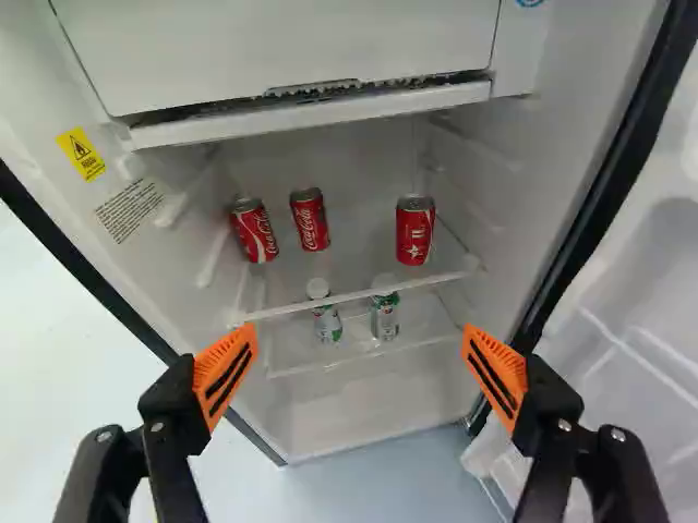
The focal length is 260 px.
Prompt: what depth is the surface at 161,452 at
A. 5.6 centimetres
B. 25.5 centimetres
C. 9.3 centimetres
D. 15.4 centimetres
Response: C

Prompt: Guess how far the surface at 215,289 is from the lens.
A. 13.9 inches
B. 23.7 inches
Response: A

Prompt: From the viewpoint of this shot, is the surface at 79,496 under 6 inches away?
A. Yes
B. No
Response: A

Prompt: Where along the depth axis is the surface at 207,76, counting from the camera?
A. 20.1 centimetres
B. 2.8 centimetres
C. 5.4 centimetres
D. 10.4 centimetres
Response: A

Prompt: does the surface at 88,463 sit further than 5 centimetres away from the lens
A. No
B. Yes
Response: B

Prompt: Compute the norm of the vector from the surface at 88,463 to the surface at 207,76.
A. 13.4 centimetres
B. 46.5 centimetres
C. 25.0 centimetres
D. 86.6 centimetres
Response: C

